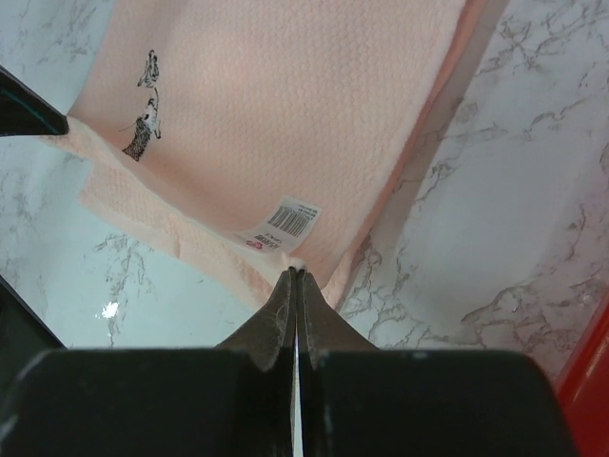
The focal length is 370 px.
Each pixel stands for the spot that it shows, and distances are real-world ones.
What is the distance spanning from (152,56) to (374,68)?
0.17 meters

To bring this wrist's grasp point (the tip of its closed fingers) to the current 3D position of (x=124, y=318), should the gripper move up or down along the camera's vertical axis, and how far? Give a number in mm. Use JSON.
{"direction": "down", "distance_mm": 48}

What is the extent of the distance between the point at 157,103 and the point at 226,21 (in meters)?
0.07

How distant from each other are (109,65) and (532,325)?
32.1 centimetres

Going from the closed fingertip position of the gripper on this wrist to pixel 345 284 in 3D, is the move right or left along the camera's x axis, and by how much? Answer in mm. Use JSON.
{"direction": "right", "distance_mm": 25}

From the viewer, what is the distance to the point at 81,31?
0.33 m

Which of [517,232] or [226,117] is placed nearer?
[517,232]

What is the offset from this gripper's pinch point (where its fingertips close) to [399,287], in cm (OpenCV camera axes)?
(5.1, 0.9, 4.1)

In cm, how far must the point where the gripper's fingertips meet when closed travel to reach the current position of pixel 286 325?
5.7

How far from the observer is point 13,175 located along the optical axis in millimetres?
369

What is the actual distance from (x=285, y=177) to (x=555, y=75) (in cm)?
13.8

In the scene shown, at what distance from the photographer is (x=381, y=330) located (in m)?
0.19

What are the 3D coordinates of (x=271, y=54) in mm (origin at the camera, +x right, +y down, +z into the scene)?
(-19, -105, 222)

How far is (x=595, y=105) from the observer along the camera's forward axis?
15.6cm

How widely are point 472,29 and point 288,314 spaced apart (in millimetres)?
168

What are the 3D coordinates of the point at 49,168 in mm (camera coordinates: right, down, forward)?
(-235, -56, 341)

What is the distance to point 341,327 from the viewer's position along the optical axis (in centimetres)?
9.0

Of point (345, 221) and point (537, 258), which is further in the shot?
point (345, 221)

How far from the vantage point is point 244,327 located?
0.301ft

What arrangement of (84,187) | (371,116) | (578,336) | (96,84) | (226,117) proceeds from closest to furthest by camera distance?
(578,336), (371,116), (226,117), (96,84), (84,187)

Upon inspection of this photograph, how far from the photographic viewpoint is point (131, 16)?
0.27 m

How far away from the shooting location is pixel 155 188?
243 mm

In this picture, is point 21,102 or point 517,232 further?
point 21,102

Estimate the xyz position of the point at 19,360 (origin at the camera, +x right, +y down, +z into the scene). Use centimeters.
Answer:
(-26.3, 12.2, 34.2)

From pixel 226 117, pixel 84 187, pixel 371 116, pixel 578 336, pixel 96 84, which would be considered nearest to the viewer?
pixel 578 336

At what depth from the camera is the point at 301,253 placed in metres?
0.20

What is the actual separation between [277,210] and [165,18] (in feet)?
0.55
